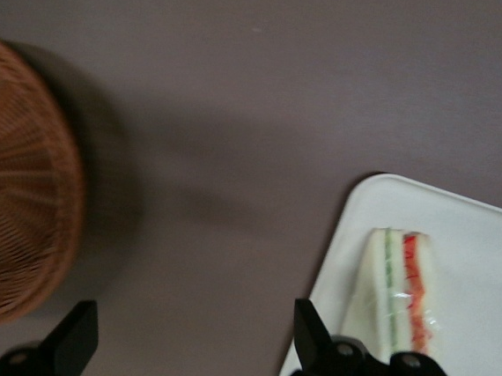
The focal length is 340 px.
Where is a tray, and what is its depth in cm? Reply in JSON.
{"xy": [480, 270], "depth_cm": 30.9}
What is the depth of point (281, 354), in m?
0.352
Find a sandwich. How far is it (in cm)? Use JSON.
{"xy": [399, 298], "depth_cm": 29.6}
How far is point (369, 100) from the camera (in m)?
0.301
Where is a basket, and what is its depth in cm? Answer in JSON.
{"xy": [9, 217], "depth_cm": 34.7}
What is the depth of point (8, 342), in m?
0.394
